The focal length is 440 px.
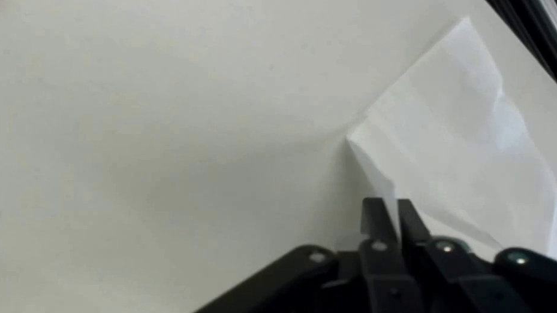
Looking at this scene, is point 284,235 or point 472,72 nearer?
point 284,235

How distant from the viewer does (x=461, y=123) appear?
0.212m

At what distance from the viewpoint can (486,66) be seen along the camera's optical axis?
0.218m

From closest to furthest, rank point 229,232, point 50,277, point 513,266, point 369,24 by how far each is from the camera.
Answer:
point 513,266 < point 50,277 < point 229,232 < point 369,24

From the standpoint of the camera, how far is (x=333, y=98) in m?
0.188

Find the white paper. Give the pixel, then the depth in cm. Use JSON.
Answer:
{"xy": [453, 136], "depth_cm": 21.0}

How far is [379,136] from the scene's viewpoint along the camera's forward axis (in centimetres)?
19.4

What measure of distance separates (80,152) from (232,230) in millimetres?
60

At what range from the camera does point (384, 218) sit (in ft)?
0.484

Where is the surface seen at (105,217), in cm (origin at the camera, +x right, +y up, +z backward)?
(-5.9, -2.1, -15.4)

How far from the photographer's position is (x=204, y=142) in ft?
0.549

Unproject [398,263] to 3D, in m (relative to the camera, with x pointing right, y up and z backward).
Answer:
(0.032, -0.029, -0.116)

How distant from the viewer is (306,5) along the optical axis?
0.184 metres

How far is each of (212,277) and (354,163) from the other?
77 millimetres

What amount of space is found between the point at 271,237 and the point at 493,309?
100mm

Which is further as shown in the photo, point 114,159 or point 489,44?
point 489,44

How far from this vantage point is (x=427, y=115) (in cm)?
20.4
